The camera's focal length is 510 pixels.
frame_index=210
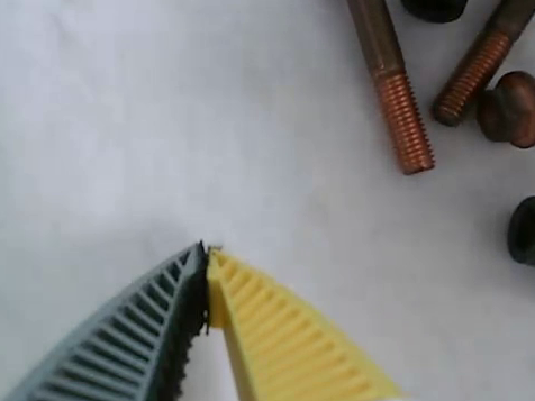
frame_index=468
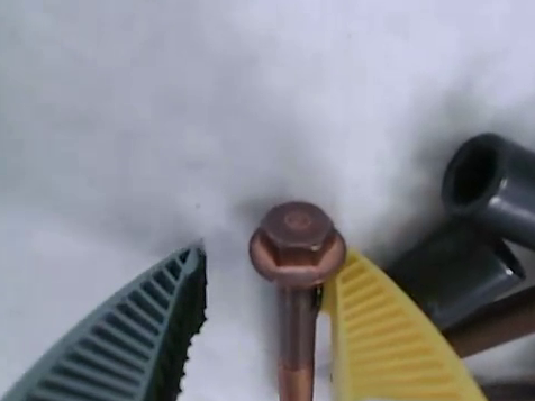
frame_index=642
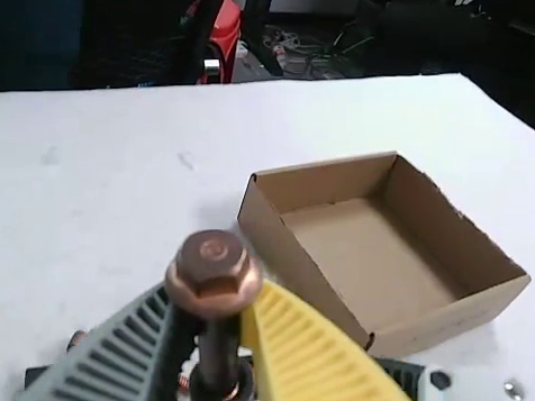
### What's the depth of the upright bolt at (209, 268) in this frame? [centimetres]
around 10.4 centimetres

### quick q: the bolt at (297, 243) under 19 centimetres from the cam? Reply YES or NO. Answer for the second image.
YES

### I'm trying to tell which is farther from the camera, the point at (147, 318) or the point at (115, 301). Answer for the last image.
the point at (115, 301)

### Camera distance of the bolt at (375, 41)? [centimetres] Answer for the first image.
around 14.1 centimetres

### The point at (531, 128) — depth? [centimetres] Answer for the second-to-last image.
around 10.4 centimetres

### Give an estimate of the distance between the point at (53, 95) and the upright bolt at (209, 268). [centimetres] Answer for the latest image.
around 42.1 centimetres

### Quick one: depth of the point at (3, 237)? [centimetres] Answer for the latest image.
around 33.3 centimetres

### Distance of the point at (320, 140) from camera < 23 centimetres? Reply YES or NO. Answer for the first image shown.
YES

